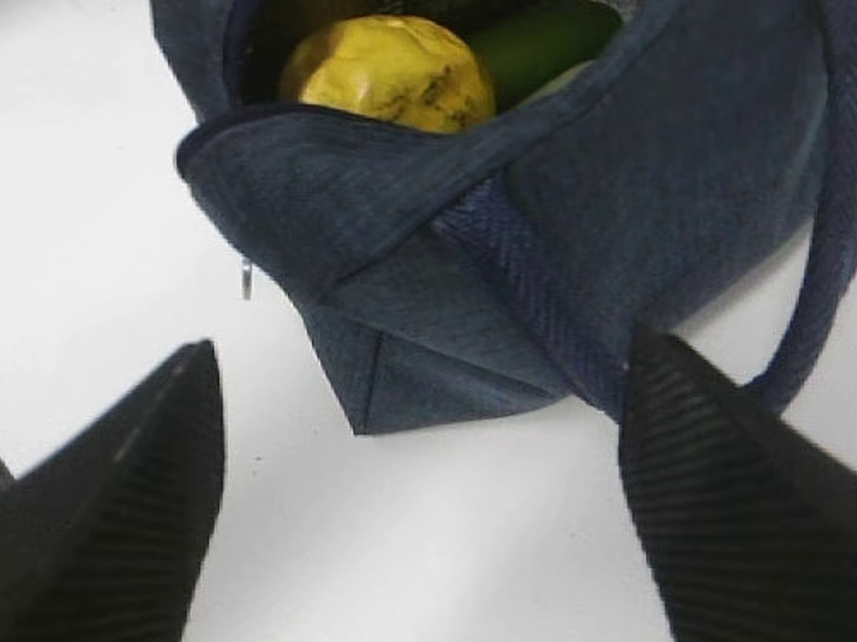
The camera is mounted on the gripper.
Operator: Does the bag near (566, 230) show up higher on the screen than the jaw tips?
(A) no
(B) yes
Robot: B
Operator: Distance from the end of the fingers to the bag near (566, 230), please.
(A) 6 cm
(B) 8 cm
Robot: B
